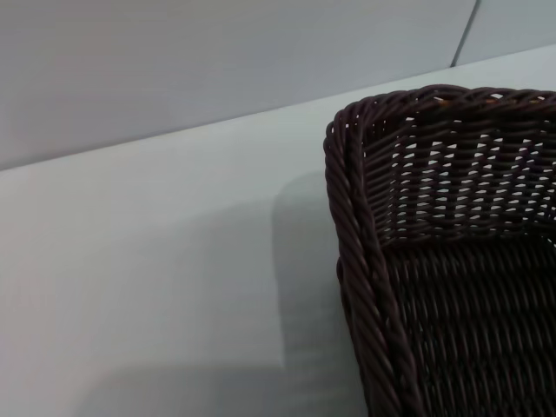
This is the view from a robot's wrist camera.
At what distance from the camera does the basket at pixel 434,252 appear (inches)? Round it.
15

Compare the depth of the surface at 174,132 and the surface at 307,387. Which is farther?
surface at 174,132

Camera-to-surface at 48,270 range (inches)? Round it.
15

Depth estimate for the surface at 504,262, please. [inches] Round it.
15

